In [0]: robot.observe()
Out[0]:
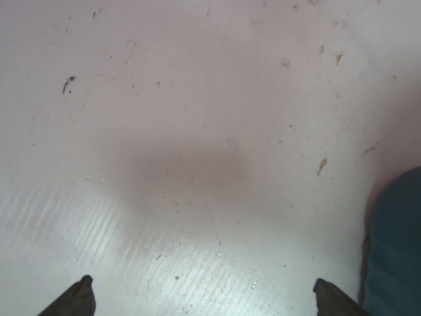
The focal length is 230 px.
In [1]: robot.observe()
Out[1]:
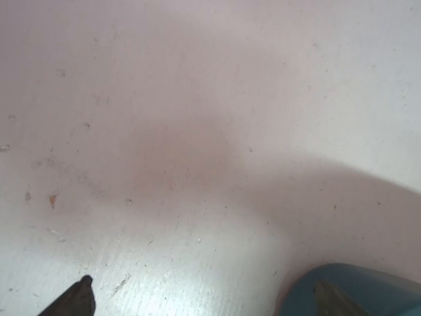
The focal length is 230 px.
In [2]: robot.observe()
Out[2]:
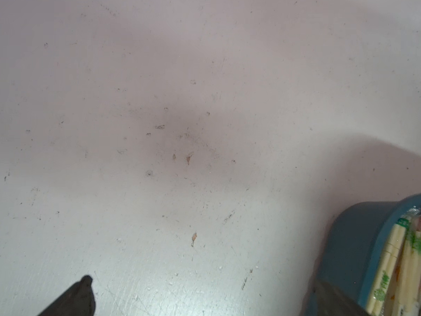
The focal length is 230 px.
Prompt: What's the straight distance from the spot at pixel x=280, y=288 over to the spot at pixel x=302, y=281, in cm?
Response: My estimate is 2.1 cm.

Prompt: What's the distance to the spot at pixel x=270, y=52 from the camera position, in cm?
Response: Estimated at 21.8 cm.

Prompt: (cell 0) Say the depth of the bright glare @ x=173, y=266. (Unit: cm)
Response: 13.8 cm.

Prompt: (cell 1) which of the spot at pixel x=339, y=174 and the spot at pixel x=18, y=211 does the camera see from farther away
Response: That's the spot at pixel x=339, y=174.

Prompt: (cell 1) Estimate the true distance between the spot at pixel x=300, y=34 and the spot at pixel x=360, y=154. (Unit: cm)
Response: 8.3 cm

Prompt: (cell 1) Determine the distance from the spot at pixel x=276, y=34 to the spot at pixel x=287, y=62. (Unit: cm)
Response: Roughly 1.7 cm.

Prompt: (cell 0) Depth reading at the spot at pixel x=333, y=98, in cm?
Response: Close to 14.9 cm.

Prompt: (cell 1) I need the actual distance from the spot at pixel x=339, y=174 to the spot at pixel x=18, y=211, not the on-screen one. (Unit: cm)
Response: Approximately 19.0 cm.

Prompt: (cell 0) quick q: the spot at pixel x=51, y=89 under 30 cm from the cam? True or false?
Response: true

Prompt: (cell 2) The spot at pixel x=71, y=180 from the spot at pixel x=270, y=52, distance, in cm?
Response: About 20.0 cm apart.

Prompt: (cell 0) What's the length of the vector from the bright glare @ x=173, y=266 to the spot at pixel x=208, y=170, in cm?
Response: They're about 5.8 cm apart.

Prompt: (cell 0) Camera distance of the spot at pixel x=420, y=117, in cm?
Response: Its depth is about 15.9 cm.

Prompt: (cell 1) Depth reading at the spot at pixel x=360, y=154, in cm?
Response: 16.2 cm, roughly.

